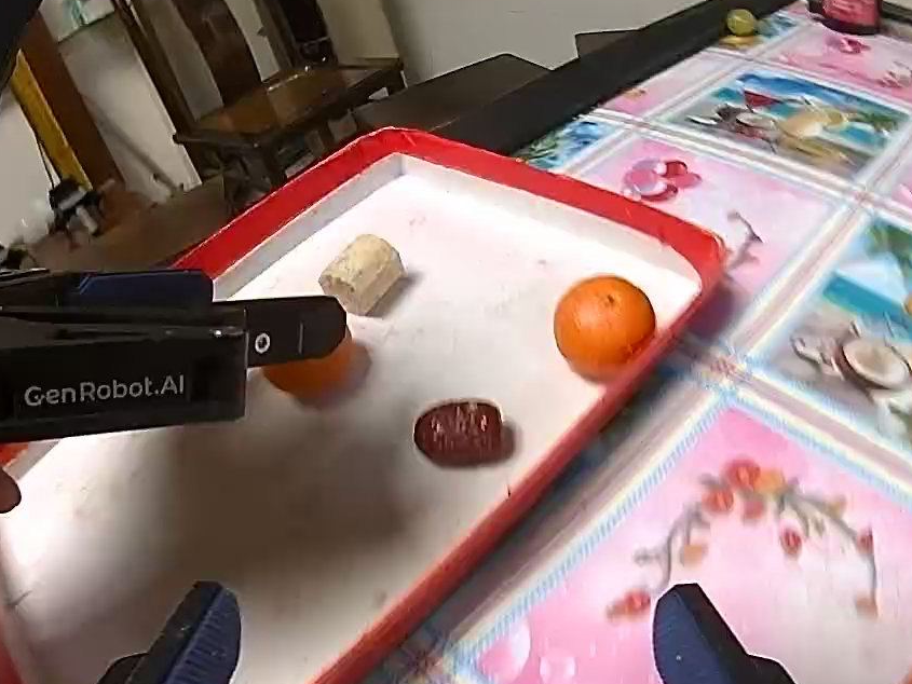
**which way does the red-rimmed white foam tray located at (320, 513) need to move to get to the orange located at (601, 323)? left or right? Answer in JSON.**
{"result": "right"}

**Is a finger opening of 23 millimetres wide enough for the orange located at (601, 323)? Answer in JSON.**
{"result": false}

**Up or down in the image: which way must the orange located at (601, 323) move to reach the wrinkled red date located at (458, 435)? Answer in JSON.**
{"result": "down"}

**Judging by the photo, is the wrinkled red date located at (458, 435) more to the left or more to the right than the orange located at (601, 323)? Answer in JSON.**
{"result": "left"}

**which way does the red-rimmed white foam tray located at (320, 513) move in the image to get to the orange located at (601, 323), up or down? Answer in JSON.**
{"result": "up"}

